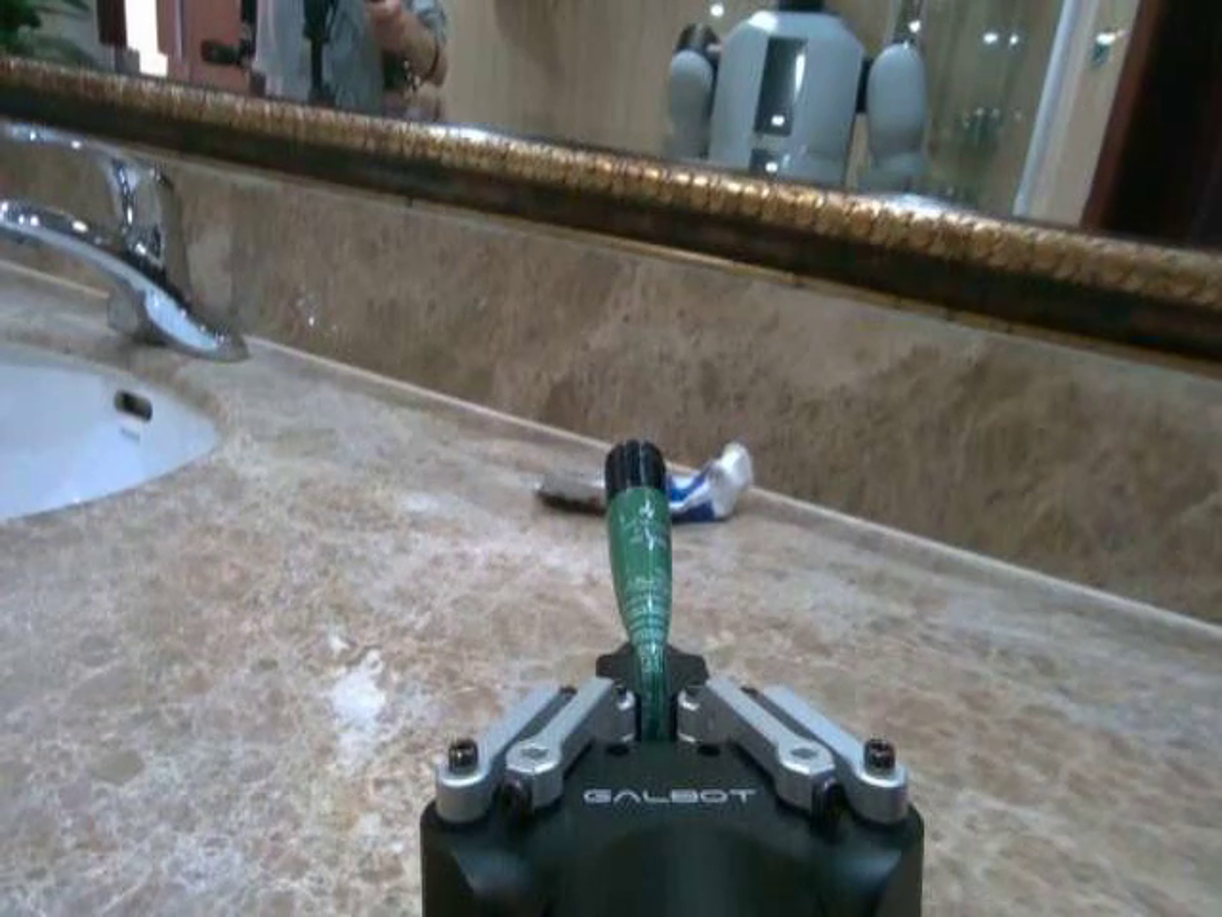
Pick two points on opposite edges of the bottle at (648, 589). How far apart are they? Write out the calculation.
True span ~ 2.0 cm
Edge pixels: (615, 591), (670, 589)
Apparent span = sqrt((670 - 615)**2 + (591 - 589)**2) = 55 px
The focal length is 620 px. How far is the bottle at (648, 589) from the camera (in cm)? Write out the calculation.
Distance = focal length * true span / apparent span = 620 * 2.0 / 55 = 22.5 cm
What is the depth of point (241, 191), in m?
0.618
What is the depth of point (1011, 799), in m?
0.240
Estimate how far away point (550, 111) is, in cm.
301.8
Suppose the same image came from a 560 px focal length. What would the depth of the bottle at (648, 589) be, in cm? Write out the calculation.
Distance = focal length * true span / apparent span = 560 * 2.0 / 55 = 20.4 cm
